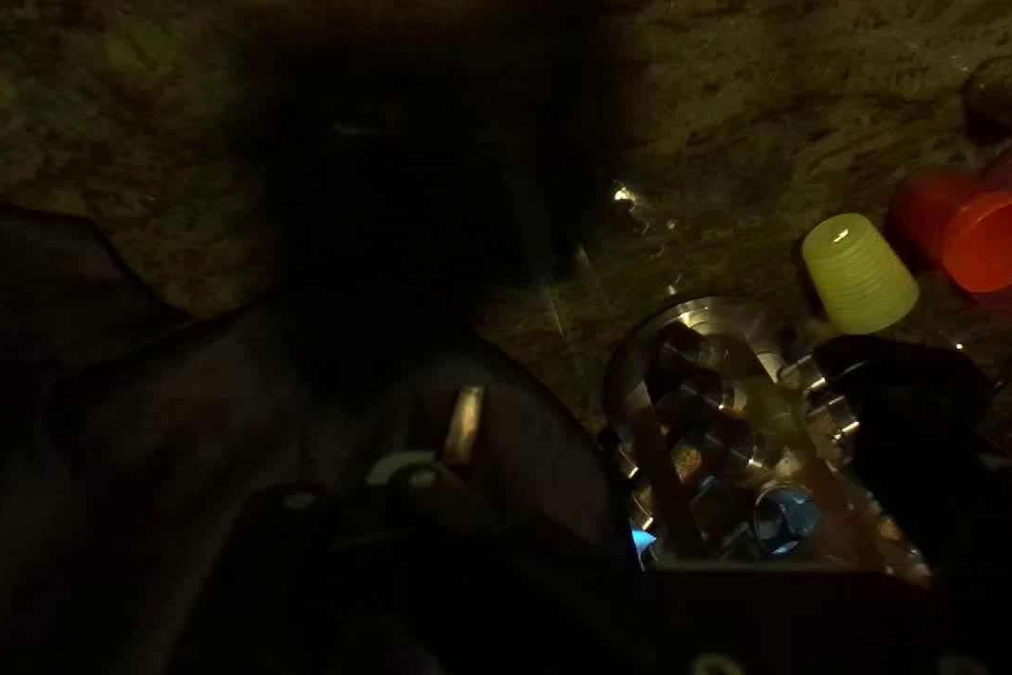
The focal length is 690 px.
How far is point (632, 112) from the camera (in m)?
0.521
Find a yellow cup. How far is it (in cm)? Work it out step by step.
Pixel: (860, 275)
Opposite edges: (822, 221), (888, 327)
Span in the image = √((888 - 822)² + (327 - 221)²) = 125 px
Physical span ≈ 10.5 cm
Distance from the camera = focal length · physical span / span in the image = 690 · 10.5 / 125 = 58.0 cm
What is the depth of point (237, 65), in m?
0.465
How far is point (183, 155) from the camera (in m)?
0.494
